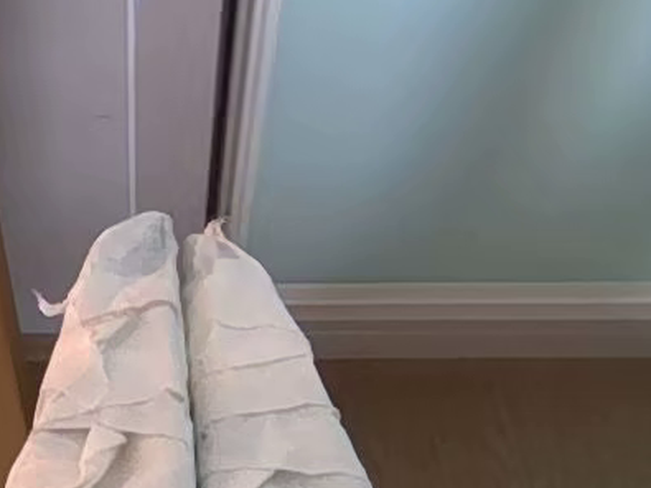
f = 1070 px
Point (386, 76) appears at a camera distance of 66.4 centimetres.
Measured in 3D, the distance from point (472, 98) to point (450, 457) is 30.4 centimetres.
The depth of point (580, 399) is 91.3 centimetres.
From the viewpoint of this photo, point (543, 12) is 64.2 centimetres away.
